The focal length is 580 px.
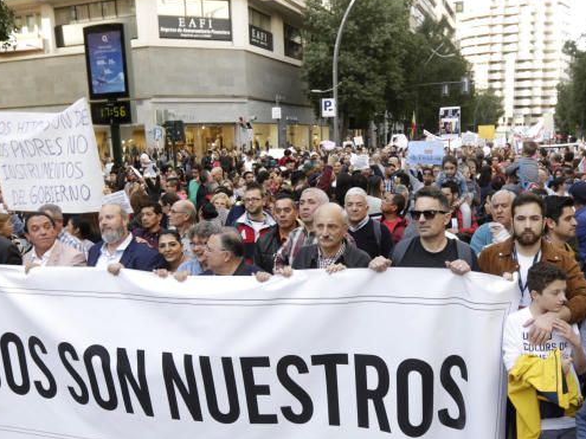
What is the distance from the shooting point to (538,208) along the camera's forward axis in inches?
132

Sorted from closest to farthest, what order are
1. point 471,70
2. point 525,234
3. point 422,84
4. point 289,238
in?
point 525,234 < point 289,238 < point 422,84 < point 471,70

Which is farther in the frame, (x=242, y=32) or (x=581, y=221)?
(x=242, y=32)

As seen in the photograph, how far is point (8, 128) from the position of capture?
6066mm

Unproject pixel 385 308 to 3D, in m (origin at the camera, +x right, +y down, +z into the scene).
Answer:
(0.50, 0.48, 3.05)

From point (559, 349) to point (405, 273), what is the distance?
84 centimetres

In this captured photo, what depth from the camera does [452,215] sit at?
7.80 meters

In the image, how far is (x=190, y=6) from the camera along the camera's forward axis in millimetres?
33636

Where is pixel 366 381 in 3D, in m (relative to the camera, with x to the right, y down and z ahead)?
(0.41, 0.89, 3.09)

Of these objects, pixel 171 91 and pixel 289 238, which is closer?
pixel 289 238

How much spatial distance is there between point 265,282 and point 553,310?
1.52 meters

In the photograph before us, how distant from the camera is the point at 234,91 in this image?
113ft

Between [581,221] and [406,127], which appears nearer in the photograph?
[581,221]

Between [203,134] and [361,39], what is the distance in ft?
36.6

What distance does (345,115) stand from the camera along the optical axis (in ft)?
127

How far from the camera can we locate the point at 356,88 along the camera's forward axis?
3501 centimetres

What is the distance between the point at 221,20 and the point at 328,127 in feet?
45.9

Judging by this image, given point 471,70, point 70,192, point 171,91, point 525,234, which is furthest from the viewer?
point 471,70

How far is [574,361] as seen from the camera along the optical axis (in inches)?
107

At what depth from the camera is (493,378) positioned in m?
2.83

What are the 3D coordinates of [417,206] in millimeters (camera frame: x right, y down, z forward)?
(811, -81, 3694)

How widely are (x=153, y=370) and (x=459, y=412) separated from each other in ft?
5.88

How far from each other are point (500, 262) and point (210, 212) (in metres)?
3.93
